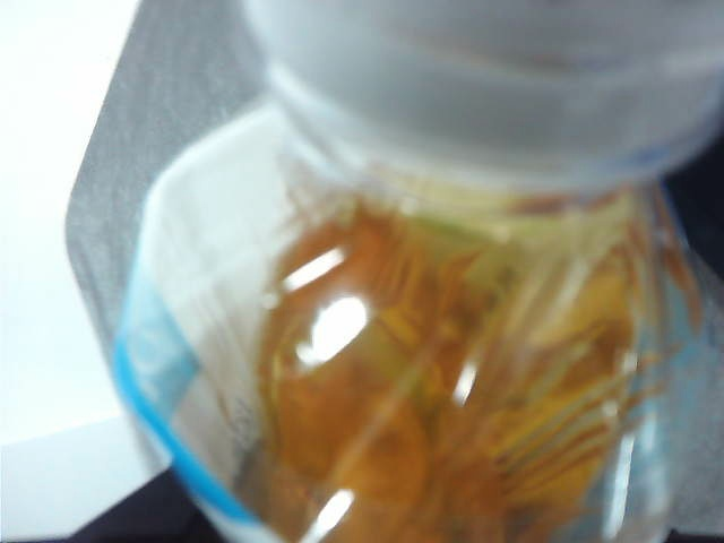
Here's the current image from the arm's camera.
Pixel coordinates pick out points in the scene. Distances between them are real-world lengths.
pixel x=248, y=234 ↔ pixel x=319, y=54 distance - 4.0 inches
range pixel x=531, y=480 to pixel x=420, y=318 - 4.1 inches
front-most of pixel x=525, y=59, pixel x=531, y=480 - pixel x=531, y=480
viewer distance to pixel x=420, y=318 - 7.1 inches
pixel x=525, y=59–pixel x=597, y=62 distance - 1.2 inches
estimated depth of pixel x=248, y=234 - 8.3 inches
